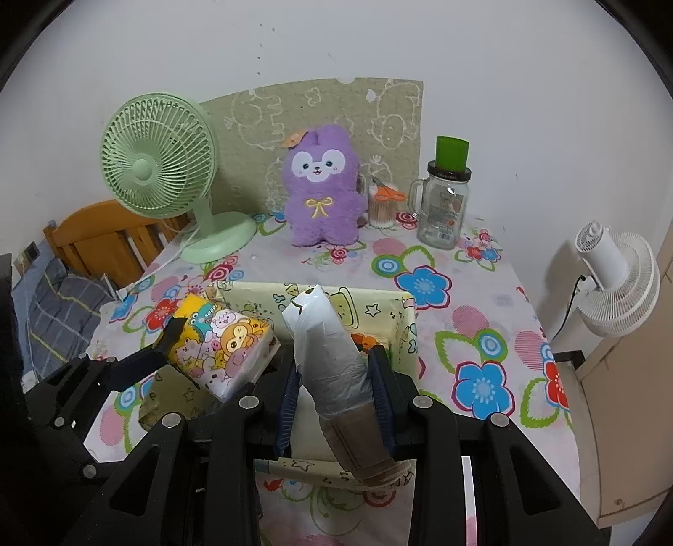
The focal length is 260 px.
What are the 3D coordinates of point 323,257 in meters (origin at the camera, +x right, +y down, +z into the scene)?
(-0.018, -0.050, 0.421)

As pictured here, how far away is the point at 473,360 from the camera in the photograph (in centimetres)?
26.1

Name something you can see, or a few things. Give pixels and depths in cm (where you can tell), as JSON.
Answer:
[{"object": "white fan", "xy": [614, 277]}, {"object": "tissue pack", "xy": [223, 345], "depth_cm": 13.3}]

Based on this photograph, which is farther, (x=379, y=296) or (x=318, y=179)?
(x=318, y=179)

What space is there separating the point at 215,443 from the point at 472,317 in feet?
1.081

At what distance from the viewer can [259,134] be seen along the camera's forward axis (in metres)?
0.440

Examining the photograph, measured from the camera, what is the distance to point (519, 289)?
0.335 meters

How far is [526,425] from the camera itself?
19.0 centimetres

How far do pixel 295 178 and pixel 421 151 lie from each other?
9.84 inches

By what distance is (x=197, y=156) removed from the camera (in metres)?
0.292

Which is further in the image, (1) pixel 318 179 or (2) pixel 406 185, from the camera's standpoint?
(2) pixel 406 185

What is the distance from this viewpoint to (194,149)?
282 millimetres

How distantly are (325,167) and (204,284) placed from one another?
0.279m

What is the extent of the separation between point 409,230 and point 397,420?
1.446 ft

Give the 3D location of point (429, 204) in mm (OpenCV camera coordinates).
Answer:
(151, -133, 380)

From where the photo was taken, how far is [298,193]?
0.409 m

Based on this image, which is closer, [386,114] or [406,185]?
[386,114]

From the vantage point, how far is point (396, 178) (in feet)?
1.577
